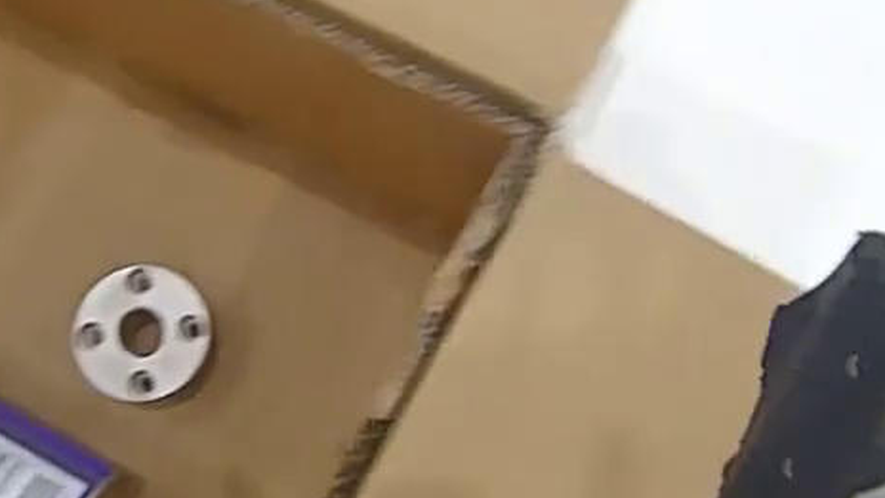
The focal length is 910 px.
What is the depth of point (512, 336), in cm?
23.4
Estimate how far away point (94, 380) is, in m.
0.368
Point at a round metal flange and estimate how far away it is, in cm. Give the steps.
Position in the image: (138, 340)
Endpoints: (74, 317), (211, 351)
Apparent size = sqrt((211 - 74)^2 + (351 - 317)^2) = 141 px
True size: about 5.9 cm
Distance from the camera = focal length * true size / apparent size = 910 * 5.9 / 141 = 38.1 cm
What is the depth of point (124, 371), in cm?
36.7
